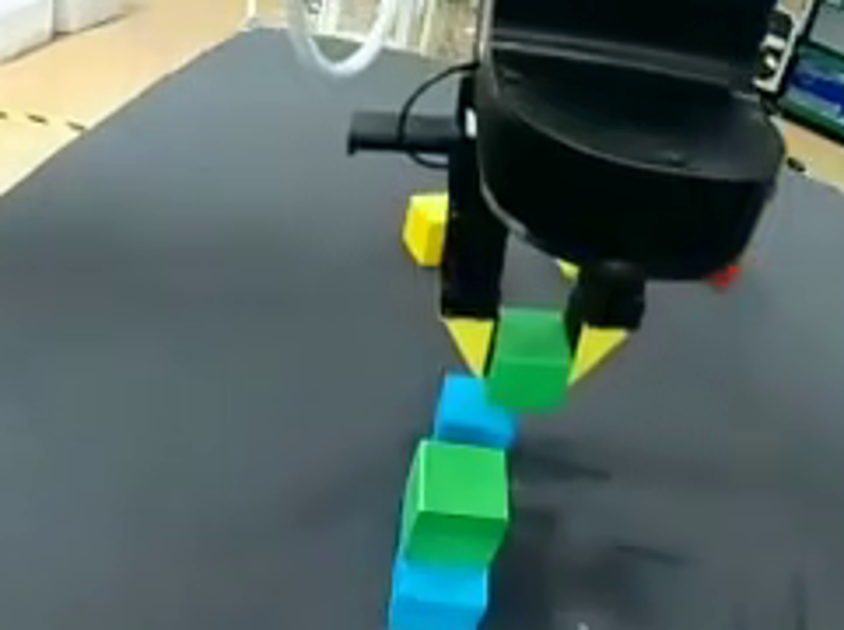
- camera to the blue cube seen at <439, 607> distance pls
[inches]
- 9.6 inches
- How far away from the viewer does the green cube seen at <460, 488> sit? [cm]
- 23.7 centimetres
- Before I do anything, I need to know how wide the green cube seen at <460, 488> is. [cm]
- 3.2 centimetres
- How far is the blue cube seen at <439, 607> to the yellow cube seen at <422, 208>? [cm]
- 25.0 centimetres
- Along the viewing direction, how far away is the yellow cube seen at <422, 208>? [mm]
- 414 millimetres
